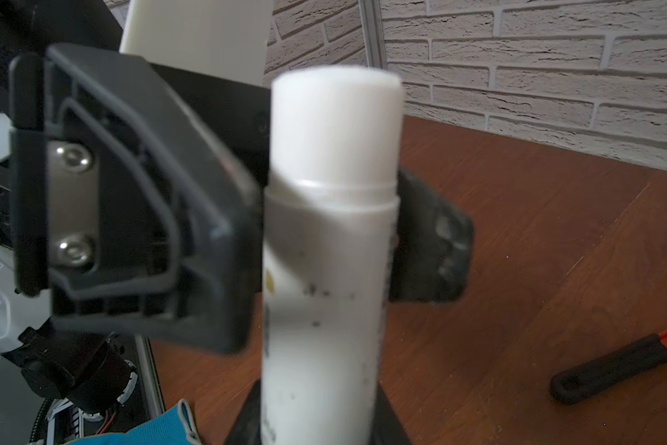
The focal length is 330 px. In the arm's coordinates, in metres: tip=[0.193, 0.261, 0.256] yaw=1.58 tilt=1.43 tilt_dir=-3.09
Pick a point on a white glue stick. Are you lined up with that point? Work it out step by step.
White glue stick: at (331, 200)
Spot straight below the gripper: below the picture
Gap right in the picture: about 0.021 m
Gap up in the picture: about -0.009 m (measured in the arm's xy plane; from this camera angle, the point appears above the landing spot)
Picture right, in the arm's axes = (cos(yaw), sin(yaw)) = (cos(1.58), sin(1.58)) = (-0.009, 1.000)
Picture up, in the arm's axes = (-sin(yaw), cos(yaw)) = (-1.000, -0.009)
Move = gap right * picture right + gap up * picture up = 0.021 * (-0.009, 1.000) + (-0.009) * (-1.000, -0.009) = (0.009, 0.021) m
Goal = tip + move = (0.193, 0.261) + (0.009, 0.021) = (0.202, 0.282) m
Distance to move = sqrt(0.009^2 + 0.021^2) = 0.023 m
Lined up (within 0.02 m)? 0.023 >= 0.02, so no
